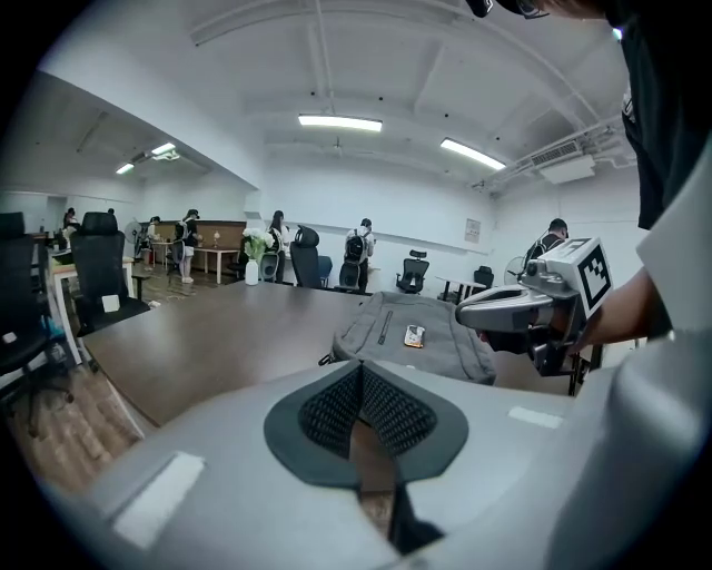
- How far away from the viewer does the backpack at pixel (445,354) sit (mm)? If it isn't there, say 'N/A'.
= 307
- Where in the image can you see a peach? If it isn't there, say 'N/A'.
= N/A
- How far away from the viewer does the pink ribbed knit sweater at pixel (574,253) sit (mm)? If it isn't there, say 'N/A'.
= N/A
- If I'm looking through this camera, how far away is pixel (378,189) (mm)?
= 3271
